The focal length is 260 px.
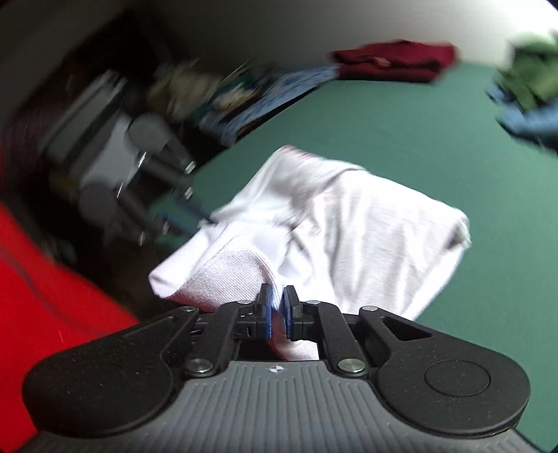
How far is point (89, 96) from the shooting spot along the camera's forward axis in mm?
156

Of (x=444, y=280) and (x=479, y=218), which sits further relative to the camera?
(x=479, y=218)

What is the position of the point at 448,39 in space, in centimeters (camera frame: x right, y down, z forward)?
(42.7, -47.7, 41.8)

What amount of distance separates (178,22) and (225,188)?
171.1cm

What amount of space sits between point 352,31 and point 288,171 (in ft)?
2.294

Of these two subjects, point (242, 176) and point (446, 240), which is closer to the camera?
point (446, 240)

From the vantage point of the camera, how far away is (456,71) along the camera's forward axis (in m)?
0.400

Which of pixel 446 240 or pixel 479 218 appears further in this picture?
pixel 479 218

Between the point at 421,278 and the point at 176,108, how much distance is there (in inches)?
52.24

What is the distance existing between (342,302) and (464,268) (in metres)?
0.112

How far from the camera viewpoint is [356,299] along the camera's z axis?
0.170 meters

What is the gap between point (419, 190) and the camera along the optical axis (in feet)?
0.830

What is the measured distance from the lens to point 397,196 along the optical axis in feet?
0.643

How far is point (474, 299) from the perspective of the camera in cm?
15.6

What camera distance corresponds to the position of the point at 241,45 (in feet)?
3.620

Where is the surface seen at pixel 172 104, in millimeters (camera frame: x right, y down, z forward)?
(-550, -636, 1150)

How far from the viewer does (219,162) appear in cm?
53.4

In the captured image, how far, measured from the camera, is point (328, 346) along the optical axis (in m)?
0.065

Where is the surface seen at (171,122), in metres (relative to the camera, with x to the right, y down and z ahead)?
(-0.564, -0.553, 1.197)

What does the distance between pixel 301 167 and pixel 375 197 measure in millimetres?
100

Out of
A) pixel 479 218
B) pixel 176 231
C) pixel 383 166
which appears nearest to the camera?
pixel 479 218

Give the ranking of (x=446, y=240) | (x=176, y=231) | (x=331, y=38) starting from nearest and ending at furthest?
(x=446, y=240) → (x=176, y=231) → (x=331, y=38)

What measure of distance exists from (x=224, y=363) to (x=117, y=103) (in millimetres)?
238
